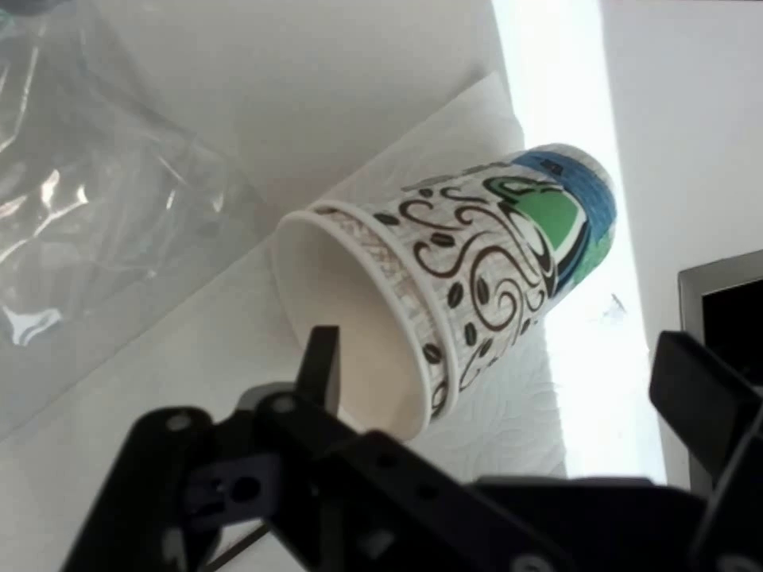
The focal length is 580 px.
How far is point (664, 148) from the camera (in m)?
0.33
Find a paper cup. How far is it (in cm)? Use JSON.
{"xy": [435, 267], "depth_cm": 17.7}
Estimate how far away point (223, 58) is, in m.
0.23
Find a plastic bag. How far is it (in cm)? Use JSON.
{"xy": [61, 213], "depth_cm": 20.7}
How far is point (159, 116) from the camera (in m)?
0.22
